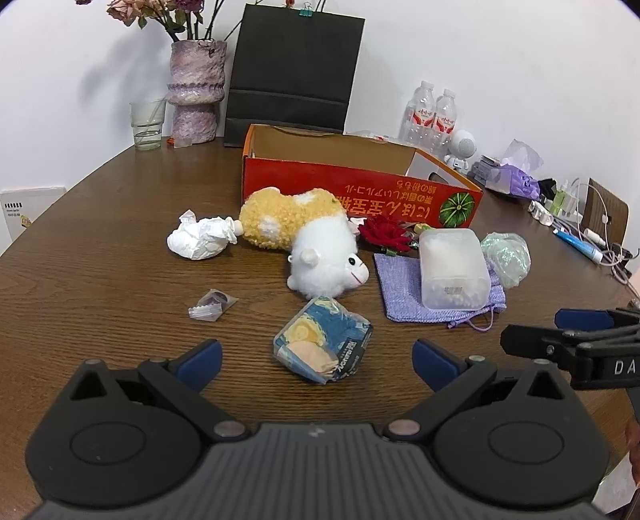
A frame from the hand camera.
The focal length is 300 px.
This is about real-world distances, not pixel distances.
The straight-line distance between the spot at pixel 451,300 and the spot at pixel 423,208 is 18 cm.
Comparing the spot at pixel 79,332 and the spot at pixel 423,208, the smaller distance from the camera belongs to the spot at pixel 79,332.
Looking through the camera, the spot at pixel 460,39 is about 55 cm away.
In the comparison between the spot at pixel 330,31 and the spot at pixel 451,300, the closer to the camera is the spot at pixel 451,300.
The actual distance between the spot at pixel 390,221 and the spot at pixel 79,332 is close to 32 cm.
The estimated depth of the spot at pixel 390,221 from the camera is 32 cm.
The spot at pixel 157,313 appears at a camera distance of 21 cm.
